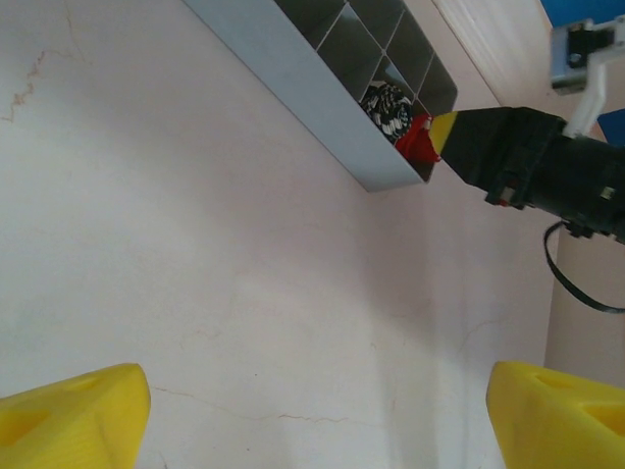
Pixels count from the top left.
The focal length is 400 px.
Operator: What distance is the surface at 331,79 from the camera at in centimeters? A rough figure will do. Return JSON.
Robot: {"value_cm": 36}
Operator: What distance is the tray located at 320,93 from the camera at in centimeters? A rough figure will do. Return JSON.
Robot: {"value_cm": 38}
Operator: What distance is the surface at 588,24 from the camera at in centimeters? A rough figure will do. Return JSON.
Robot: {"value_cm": 25}
